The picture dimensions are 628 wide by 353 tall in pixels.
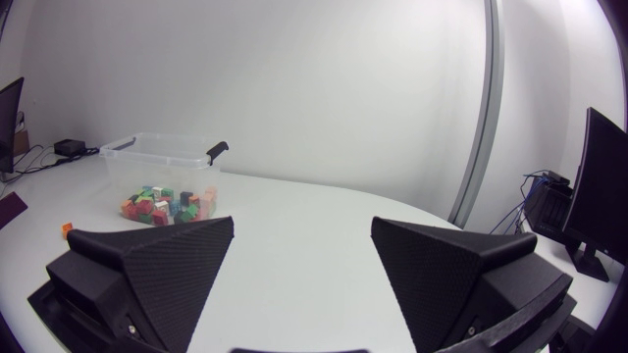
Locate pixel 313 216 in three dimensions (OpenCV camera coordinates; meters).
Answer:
(0.022, 0.136, 0.584)

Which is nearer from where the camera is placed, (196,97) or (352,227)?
(352,227)

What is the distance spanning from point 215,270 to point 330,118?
700mm

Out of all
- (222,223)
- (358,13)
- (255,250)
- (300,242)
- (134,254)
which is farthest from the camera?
(358,13)

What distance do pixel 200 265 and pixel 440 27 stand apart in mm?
971

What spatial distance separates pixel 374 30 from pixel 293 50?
0.291m

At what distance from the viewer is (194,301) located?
0.070 metres

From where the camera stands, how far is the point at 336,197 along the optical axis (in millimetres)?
713

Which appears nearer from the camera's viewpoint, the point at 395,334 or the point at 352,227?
the point at 395,334

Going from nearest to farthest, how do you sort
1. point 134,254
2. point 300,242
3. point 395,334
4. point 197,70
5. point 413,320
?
point 134,254 < point 413,320 < point 395,334 < point 300,242 < point 197,70

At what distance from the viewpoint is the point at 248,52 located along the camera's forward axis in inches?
26.57

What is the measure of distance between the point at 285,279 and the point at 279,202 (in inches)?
11.70

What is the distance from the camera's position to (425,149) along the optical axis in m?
0.774

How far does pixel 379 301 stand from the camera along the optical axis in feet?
1.045

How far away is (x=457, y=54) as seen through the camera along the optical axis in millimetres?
652

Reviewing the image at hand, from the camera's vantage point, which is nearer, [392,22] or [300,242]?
[300,242]

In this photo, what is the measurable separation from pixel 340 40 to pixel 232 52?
1.228 feet

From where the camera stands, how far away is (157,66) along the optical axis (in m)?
0.675

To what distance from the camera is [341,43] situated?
0.665 m

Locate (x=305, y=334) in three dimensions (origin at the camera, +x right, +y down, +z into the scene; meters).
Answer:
(0.001, 0.240, 0.249)

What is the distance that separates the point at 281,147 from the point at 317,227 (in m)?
0.345

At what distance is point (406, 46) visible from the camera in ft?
2.162

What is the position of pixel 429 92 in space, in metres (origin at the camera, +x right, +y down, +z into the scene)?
(0.462, -0.271, 0.708)
